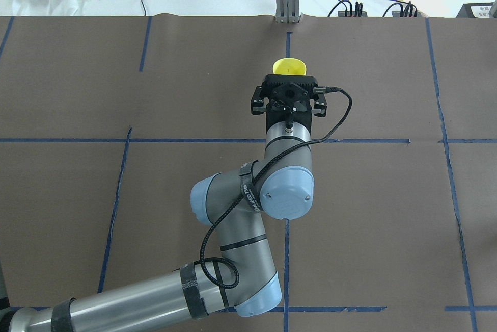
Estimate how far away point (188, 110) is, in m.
0.930
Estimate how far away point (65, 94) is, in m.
0.938
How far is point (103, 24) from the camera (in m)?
1.027
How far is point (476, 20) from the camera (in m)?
1.038
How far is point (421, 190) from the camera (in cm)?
85.4
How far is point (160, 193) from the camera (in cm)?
84.8
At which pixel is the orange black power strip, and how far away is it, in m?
(342, 9), 1.153 m
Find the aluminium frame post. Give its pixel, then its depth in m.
(286, 11), 0.991 m
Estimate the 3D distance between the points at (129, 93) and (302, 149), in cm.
62.9
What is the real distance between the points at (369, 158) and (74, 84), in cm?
80.3
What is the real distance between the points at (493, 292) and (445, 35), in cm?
70.6
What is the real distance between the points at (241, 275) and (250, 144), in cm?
44.0
